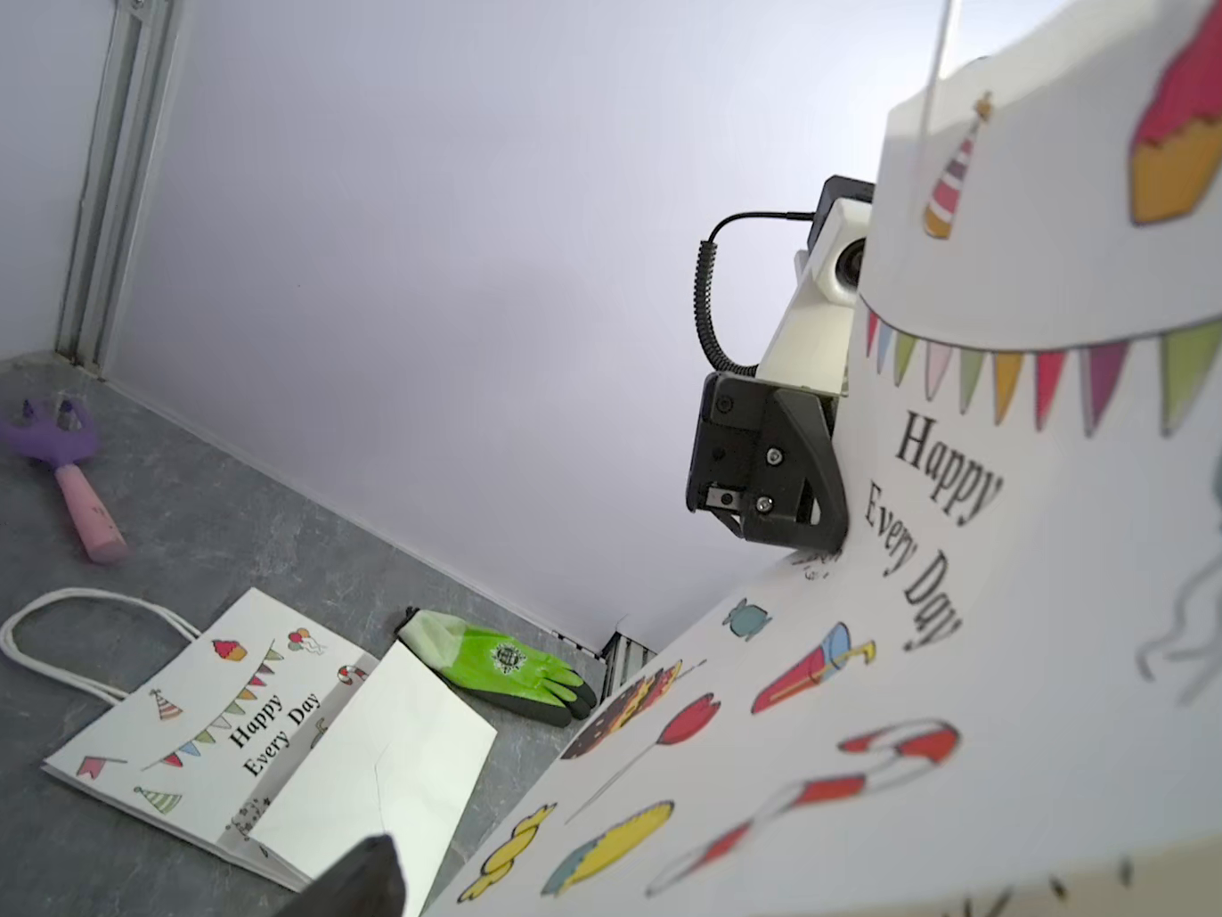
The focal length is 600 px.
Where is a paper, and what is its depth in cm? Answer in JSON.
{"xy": [395, 763], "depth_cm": 53.8}
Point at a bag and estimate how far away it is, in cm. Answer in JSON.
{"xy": [1043, 885], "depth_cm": 7.4}
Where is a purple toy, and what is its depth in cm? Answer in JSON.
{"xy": [39, 439], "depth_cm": 55.1}
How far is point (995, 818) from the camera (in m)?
0.08
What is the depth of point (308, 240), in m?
0.65
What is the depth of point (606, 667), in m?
0.84
